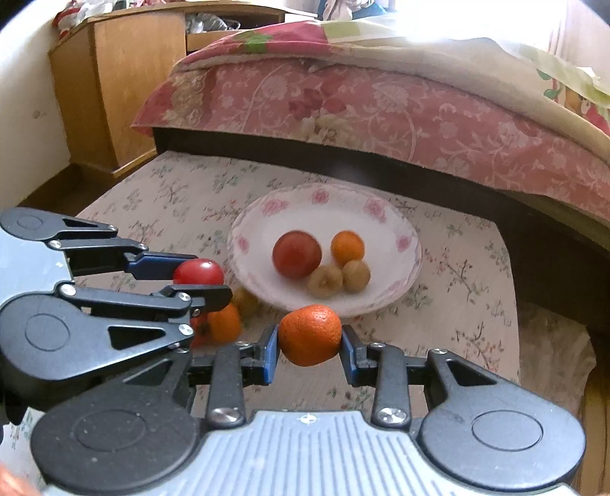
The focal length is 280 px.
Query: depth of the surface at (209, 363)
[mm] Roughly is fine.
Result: 87 mm
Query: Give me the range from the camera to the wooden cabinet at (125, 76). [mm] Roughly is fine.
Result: 570 mm
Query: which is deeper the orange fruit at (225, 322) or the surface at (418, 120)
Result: the surface at (418, 120)
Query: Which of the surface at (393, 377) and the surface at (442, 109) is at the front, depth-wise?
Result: the surface at (393, 377)
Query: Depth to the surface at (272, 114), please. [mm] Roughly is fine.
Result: 367 mm
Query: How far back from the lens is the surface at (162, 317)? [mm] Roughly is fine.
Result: 120 mm
